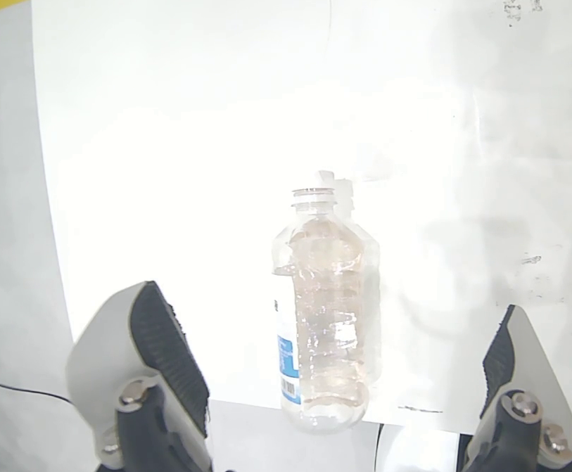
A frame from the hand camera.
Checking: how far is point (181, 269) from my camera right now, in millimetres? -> 316 millimeters
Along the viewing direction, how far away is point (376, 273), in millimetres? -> 256 millimeters
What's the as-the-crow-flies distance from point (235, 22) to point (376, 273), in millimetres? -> 217 millimeters
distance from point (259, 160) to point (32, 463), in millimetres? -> 1869 millimeters
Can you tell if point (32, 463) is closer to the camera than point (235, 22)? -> no
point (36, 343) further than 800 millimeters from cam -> yes
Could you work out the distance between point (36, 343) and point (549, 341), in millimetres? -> 1593 millimeters
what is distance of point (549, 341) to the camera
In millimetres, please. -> 213 millimeters
